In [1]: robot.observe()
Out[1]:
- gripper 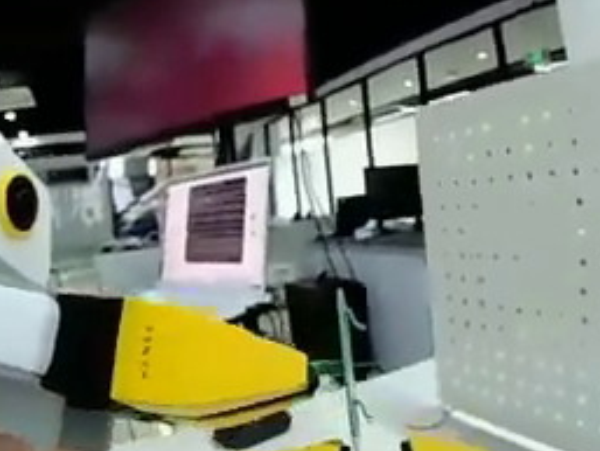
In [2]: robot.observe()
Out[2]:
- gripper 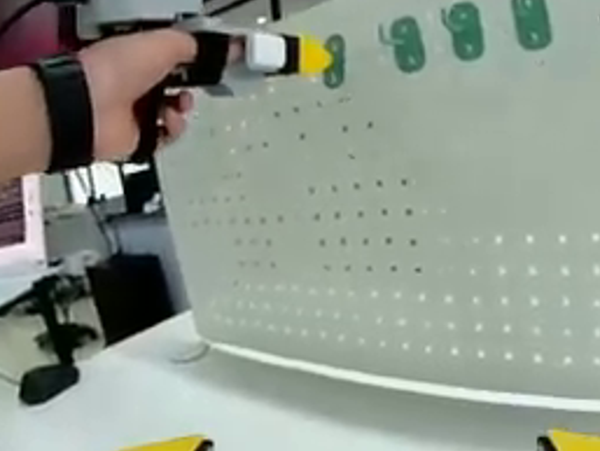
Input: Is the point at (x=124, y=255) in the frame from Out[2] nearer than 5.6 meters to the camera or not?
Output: Yes.
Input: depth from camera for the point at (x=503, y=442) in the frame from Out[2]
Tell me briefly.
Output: Somewhere near 0.34 meters.
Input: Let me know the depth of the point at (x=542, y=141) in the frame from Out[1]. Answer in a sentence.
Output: The camera is 0.39 meters from the point at (x=542, y=141) in the frame from Out[1].
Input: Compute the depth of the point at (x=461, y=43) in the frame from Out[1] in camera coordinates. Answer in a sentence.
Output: It's about 4.22 meters away.
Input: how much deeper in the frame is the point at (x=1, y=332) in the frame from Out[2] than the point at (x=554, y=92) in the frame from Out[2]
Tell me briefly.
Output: Looks like 3.36 meters.
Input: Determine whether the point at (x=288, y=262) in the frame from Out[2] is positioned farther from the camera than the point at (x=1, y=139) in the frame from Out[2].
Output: Yes.
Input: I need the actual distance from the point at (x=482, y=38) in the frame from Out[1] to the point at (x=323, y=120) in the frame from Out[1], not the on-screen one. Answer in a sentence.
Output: The distance is about 2.58 meters.
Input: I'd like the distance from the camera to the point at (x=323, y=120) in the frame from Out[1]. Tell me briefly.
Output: About 6.16 meters from the camera.
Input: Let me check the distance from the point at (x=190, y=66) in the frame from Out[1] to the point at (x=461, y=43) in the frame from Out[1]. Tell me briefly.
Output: 4.05 meters
